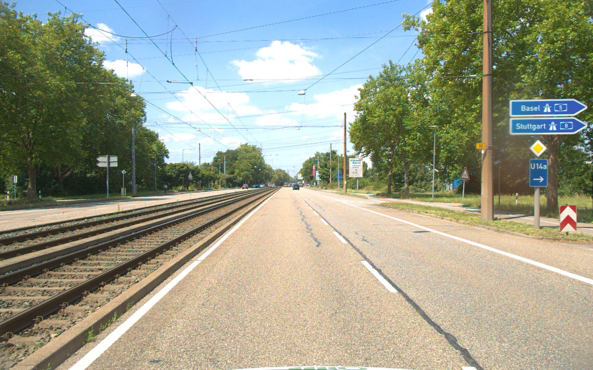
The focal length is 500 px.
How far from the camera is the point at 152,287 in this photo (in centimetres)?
689

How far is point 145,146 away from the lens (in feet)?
253

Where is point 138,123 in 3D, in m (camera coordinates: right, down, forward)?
(-25.51, -8.81, 78.28)

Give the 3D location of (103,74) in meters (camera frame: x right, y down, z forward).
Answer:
(-19.50, -10.14, 49.04)

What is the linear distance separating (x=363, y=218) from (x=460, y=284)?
15.3m

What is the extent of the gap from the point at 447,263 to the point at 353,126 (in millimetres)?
44080

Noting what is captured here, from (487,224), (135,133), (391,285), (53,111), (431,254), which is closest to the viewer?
(391,285)

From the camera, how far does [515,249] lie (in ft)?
40.1

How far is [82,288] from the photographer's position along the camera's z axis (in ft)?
23.4

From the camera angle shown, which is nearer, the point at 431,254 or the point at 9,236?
the point at 431,254

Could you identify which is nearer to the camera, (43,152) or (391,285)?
(391,285)

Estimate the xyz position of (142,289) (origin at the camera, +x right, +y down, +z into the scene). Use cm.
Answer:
(-210, 135, 660)

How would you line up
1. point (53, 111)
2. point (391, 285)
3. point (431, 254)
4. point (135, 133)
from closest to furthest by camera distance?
point (391, 285), point (431, 254), point (53, 111), point (135, 133)

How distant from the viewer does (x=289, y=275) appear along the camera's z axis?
835 centimetres

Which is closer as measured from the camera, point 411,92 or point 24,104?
point 24,104

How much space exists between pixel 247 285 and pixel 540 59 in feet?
50.8

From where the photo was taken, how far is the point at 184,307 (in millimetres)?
5977

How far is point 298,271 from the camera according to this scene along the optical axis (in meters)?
8.62

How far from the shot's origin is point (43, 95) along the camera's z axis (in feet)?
119

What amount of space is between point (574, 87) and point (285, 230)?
12.1 metres

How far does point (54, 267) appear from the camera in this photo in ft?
31.3

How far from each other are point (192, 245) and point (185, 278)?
4522 millimetres

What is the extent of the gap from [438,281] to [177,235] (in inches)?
395
